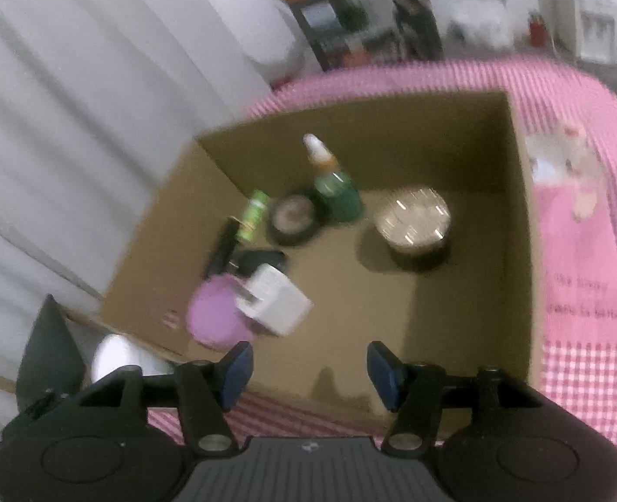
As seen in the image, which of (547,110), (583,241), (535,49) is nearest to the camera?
(583,241)

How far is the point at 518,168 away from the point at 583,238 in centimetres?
13.3

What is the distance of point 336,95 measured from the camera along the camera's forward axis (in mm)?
410

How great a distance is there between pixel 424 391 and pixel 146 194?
1334mm

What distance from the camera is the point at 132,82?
0.990 m

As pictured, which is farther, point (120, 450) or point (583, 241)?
point (583, 241)

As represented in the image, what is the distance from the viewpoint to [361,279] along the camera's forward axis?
0.271 m

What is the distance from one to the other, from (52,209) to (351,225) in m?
1.051

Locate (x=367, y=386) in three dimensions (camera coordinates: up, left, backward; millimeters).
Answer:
(-98, -43, -220)

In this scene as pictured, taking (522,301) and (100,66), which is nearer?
(522,301)

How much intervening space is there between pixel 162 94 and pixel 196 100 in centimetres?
16.0

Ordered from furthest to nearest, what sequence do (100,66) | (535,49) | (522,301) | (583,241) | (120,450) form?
(535,49) > (100,66) > (583,241) > (522,301) > (120,450)

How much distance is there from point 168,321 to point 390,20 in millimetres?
1050

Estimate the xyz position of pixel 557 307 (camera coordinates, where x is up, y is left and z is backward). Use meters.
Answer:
(-0.039, -0.186, -0.187)

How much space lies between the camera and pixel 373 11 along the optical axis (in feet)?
2.656

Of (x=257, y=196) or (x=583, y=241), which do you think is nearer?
(x=583, y=241)

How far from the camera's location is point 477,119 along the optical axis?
0.202 m

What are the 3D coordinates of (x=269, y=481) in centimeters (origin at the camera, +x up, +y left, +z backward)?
(-3.8, 0.7, -4.4)

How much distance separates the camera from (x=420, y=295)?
241 mm

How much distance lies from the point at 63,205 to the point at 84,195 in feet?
0.298

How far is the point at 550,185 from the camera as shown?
0.236 metres

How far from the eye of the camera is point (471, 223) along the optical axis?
25.2 cm

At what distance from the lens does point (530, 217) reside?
12.0 cm
